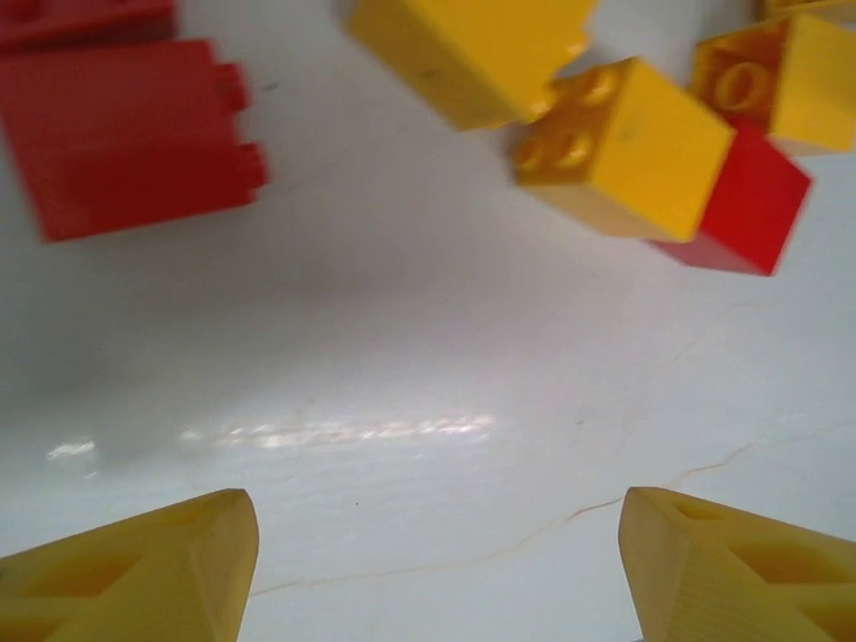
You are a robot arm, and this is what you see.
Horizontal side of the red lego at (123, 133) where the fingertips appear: right
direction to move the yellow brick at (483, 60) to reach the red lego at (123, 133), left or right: left
